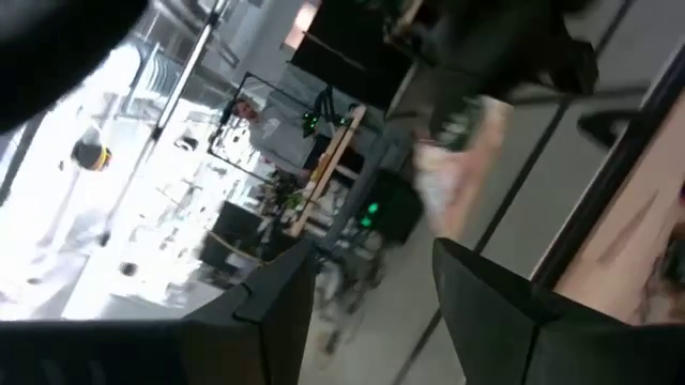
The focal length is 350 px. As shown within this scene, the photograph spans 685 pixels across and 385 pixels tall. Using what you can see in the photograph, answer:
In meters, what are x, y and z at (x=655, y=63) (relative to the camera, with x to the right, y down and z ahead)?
(1.406, -0.597, 1.550)

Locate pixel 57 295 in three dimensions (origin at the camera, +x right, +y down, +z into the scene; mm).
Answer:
(-2868, 1000, 3422)

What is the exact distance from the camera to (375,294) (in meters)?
3.059

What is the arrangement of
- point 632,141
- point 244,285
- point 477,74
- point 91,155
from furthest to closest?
point 91,155
point 632,141
point 477,74
point 244,285

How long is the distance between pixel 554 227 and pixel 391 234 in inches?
59.07

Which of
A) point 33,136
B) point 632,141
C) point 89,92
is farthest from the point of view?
point 89,92

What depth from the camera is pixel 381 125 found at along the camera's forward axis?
3365 mm

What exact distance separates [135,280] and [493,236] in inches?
141.58

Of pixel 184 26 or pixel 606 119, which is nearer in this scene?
pixel 606 119

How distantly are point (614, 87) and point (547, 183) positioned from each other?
561 mm

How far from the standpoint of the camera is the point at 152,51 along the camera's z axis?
333.3 cm

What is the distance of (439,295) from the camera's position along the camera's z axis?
99mm

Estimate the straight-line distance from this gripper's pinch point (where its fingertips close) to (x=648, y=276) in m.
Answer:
0.399

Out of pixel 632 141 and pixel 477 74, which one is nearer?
pixel 477 74

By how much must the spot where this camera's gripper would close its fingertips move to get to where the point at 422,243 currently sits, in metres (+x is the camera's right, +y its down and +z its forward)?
(0.603, 0.357, 2.628)

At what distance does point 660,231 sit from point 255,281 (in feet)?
1.516

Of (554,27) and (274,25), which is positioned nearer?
(554,27)

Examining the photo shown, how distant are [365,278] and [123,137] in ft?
9.159

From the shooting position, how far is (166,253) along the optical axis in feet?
12.147

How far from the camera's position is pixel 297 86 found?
3.689 meters

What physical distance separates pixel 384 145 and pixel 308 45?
4.441 ft

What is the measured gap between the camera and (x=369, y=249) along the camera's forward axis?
3.335m

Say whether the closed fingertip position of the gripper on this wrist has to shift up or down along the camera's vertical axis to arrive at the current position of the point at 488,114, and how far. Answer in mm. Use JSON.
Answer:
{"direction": "up", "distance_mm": 62}

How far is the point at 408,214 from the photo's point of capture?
117.01 inches

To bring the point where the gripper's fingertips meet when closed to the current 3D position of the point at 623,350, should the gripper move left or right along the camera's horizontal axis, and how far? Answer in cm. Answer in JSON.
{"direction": "right", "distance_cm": 2.4}

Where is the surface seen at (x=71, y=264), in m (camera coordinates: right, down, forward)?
(-2.745, 0.694, 3.443)

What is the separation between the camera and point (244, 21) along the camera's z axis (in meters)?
3.692
